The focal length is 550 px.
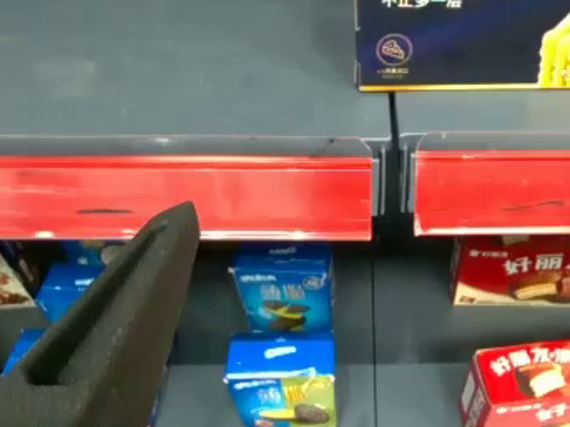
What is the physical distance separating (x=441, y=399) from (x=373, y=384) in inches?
2.98

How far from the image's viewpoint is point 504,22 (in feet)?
0.78

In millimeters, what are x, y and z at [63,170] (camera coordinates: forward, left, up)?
(267, 99, 19)

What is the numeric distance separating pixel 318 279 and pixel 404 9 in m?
0.34

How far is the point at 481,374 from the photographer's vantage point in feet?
1.54

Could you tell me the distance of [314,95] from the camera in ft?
0.90

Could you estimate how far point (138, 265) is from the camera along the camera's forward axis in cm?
10.4

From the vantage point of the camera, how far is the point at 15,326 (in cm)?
68.1

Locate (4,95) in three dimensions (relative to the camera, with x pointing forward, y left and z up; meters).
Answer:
(0.297, 0.137, 0.058)

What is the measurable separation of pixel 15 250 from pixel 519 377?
548 mm

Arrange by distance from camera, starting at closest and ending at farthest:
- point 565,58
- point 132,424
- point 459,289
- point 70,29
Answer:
point 132,424 < point 565,58 < point 70,29 < point 459,289

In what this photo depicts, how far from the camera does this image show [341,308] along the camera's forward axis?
0.65m

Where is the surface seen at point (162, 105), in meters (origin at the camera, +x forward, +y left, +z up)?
(0.280, 0.058, 0.052)

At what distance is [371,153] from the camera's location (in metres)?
0.25

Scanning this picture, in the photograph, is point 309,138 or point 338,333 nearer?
point 309,138

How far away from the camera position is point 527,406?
0.45 m

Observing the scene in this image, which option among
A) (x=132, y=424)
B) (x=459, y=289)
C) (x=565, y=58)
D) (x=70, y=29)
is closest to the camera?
(x=132, y=424)

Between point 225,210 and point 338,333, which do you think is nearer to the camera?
point 225,210

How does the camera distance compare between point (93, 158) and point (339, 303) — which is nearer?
point (93, 158)

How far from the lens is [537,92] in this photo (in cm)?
25.9

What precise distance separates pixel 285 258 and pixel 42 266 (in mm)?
320

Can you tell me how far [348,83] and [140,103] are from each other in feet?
0.34

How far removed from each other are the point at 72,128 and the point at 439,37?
177mm
